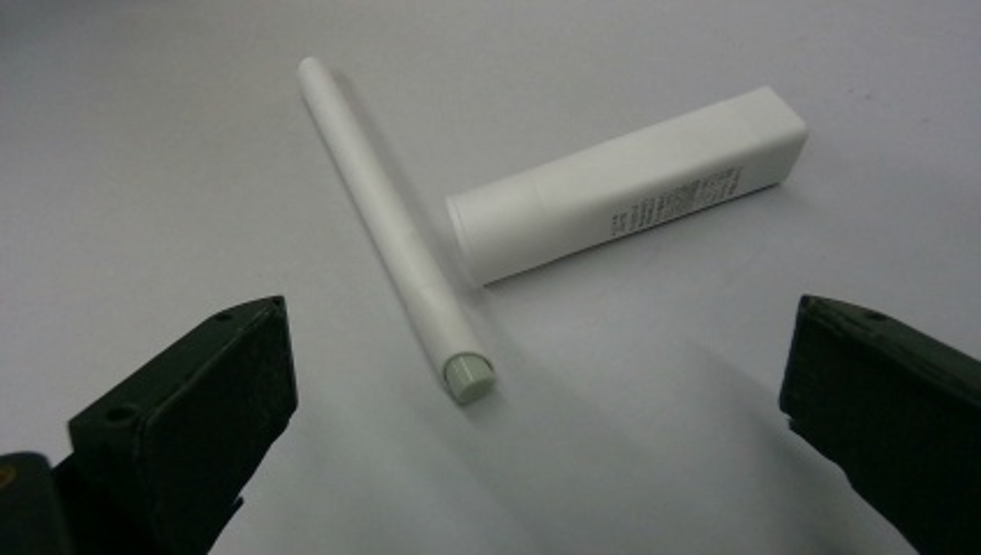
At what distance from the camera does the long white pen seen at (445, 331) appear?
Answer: That's 11.9 cm.
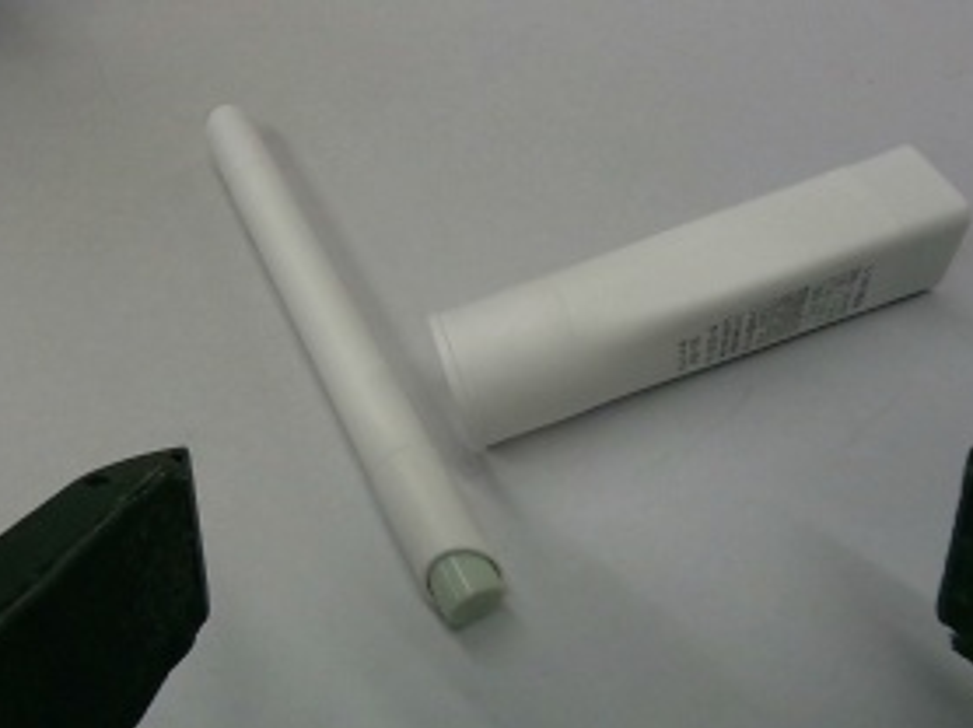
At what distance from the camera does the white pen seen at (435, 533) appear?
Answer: That's 11.8 cm.
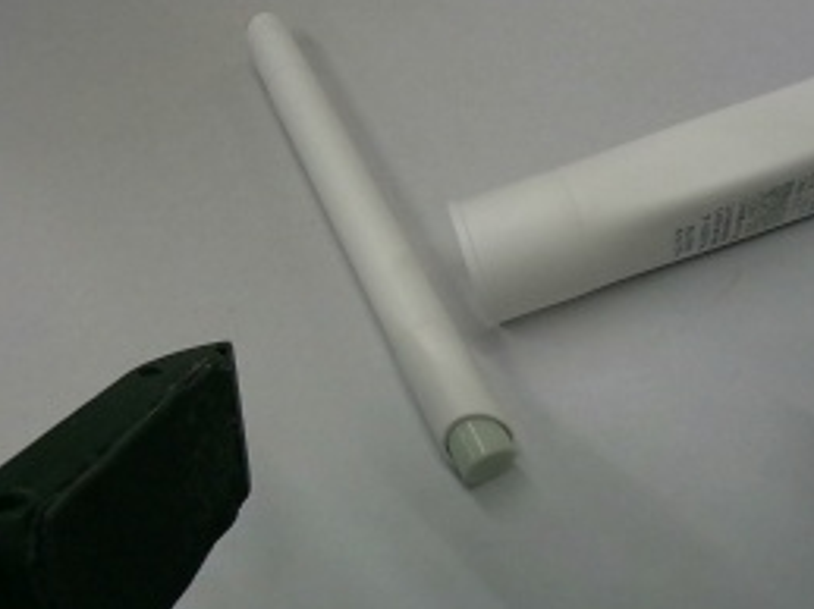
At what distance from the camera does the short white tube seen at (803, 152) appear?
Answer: That's 12.0 cm.
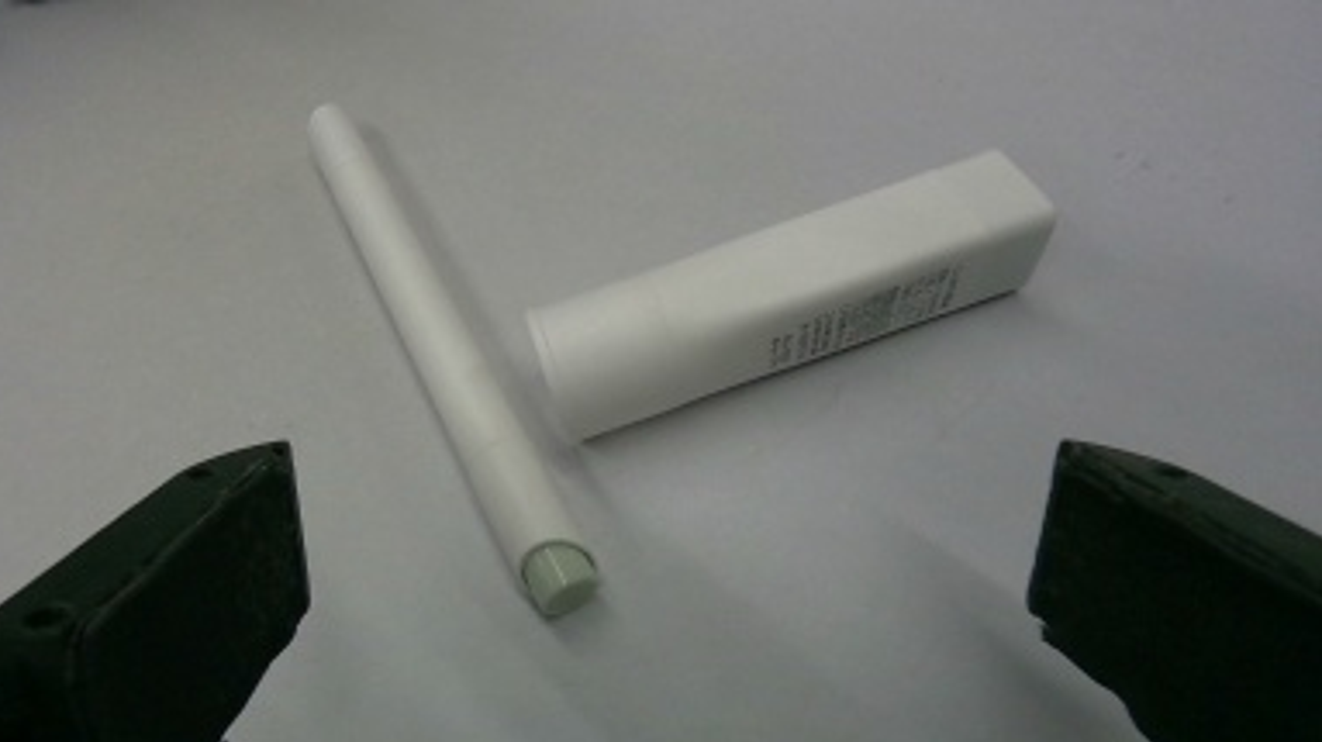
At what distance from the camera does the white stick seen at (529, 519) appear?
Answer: That's 11.9 cm.
